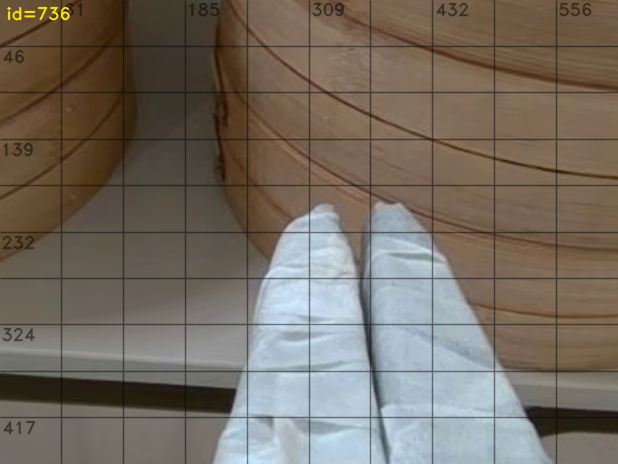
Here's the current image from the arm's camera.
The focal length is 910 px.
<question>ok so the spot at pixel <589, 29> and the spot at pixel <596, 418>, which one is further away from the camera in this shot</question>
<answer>the spot at pixel <596, 418></answer>
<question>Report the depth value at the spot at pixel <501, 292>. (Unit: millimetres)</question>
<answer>around 306 mm</answer>
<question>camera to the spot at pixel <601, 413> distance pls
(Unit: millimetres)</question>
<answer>around 347 mm</answer>
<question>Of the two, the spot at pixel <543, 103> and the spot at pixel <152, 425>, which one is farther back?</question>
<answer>the spot at pixel <152, 425></answer>
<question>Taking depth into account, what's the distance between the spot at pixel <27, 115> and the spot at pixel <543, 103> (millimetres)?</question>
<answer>around 190 mm</answer>
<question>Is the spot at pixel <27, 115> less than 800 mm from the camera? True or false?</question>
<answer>true</answer>
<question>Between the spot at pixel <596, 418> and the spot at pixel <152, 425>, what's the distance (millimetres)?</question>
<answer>around 168 mm</answer>
